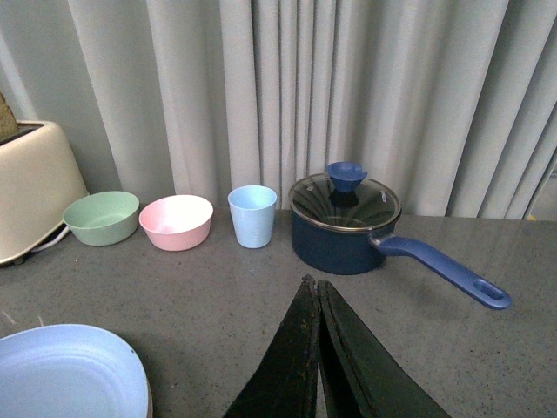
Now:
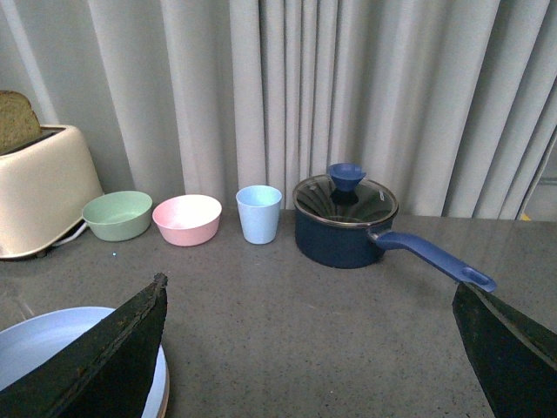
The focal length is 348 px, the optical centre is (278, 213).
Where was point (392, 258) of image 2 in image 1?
[395, 263]
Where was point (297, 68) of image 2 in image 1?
[293, 59]
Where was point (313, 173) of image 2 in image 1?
[311, 172]
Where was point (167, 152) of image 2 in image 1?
[155, 150]
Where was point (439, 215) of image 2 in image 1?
[442, 215]
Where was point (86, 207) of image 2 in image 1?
[68, 210]
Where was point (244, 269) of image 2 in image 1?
[237, 276]
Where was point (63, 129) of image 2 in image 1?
[42, 125]
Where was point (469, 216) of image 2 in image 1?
[474, 216]
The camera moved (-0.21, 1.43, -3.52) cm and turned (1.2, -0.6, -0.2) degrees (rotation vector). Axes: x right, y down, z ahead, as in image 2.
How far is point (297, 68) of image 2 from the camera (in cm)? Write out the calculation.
Same point in image 1: (293, 59)
Lens distortion: small
With the camera's turn undone = (293, 59) rotated by (-1.2, 0.6, 0.2) degrees = (297, 68)
Shift in x = 297 - 297 = 0 px, too small to triangulate
Estimated depth ~ 54.3 cm
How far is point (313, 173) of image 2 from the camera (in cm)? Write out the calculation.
Same point in image 1: (311, 172)
Lens distortion: small
With the camera's turn undone = (311, 172) rotated by (-1.2, 0.6, 0.2) degrees = (315, 179)
Shift in y = 179 - 173 = 6 px, too small to triangulate
Estimated depth ~ 64.4 cm
